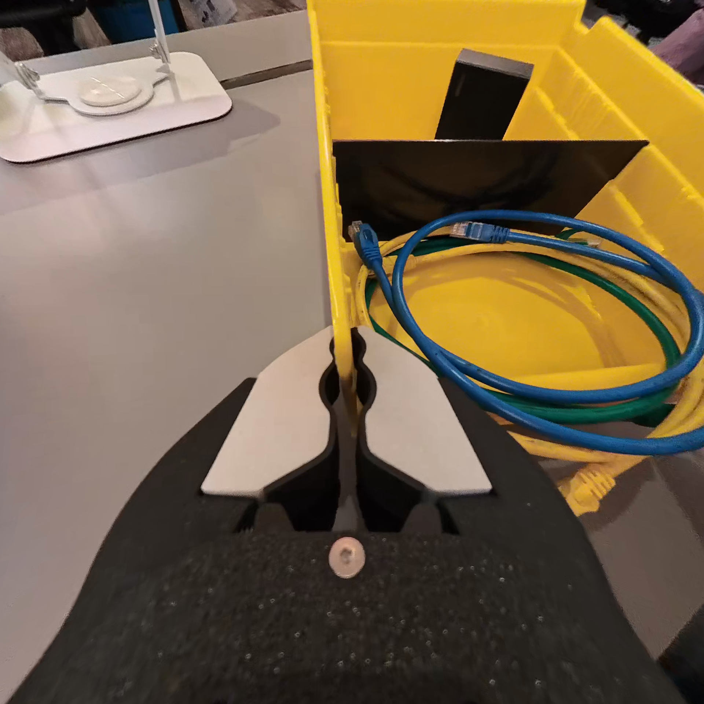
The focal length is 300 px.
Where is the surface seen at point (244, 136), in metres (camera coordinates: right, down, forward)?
(-0.112, -0.226, 0.309)

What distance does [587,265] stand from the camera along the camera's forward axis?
0.198 m

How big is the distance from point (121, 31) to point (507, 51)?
2.265m

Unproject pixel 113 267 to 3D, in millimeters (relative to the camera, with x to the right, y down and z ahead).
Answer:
(-183, -65, 227)

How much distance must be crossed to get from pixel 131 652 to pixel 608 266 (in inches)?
10.52

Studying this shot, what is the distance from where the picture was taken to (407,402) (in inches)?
3.37

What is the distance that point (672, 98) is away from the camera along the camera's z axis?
17.0 centimetres

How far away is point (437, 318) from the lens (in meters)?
0.209

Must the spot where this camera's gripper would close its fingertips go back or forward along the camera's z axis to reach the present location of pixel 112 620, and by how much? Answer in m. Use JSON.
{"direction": "back", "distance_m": 0.100}

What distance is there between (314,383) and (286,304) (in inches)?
5.42

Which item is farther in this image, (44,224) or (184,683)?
(44,224)

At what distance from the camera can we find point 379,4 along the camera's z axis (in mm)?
213

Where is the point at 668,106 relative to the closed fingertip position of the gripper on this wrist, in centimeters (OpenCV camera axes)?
(18.6, -13.3, 3.0)

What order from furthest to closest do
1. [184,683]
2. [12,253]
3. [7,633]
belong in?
[12,253]
[7,633]
[184,683]

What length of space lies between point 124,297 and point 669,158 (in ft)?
1.187

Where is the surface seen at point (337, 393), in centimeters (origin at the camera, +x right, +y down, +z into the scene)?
(-0.5, 1.5, 10.7)

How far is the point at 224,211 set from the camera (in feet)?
0.846

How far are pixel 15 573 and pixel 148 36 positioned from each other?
2.408m

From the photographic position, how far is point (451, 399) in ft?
0.284

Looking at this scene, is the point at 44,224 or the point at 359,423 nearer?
the point at 359,423

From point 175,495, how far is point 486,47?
0.356 m

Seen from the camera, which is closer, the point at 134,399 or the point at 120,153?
the point at 134,399

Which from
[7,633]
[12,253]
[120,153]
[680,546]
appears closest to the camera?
[7,633]

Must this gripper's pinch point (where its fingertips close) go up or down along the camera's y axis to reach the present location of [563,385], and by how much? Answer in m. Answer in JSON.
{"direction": "down", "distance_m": 0.026}

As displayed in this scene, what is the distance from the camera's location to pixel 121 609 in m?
0.044

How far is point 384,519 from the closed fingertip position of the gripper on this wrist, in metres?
0.100

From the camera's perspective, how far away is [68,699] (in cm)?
3.6
